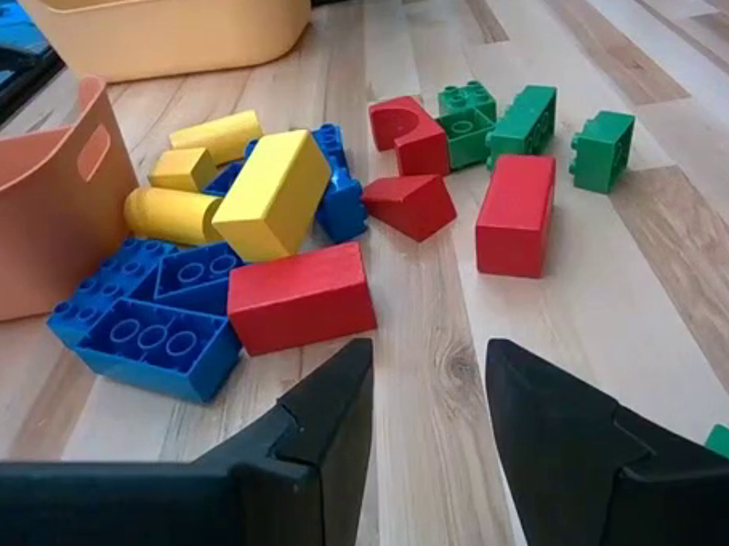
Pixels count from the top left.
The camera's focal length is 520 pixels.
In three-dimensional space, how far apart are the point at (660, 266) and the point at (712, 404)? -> 2.9 inches
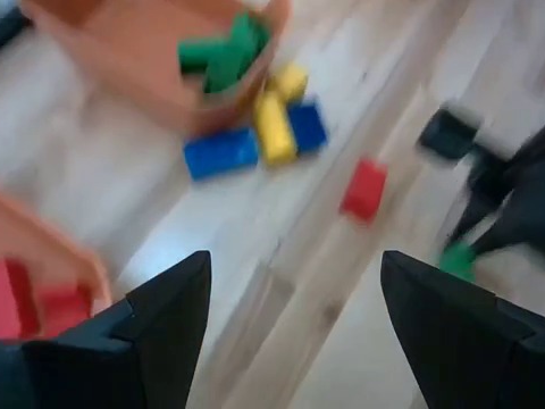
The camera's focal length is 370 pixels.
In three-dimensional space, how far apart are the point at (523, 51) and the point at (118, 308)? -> 21.4 inches
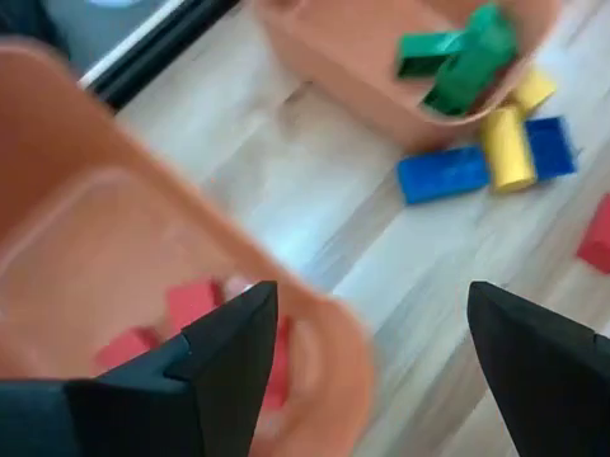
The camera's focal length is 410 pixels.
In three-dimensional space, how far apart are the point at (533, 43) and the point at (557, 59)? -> 4.1 inches
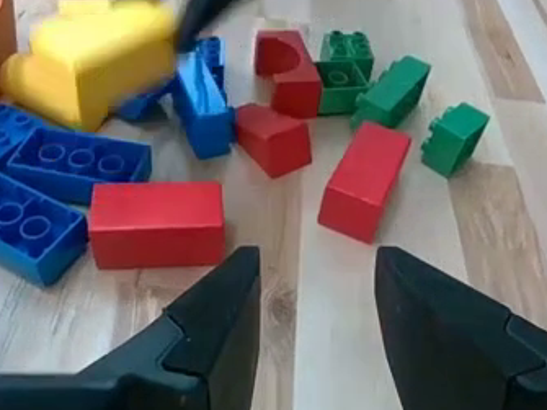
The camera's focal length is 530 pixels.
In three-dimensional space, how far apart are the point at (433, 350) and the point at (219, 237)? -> 6.9 inches
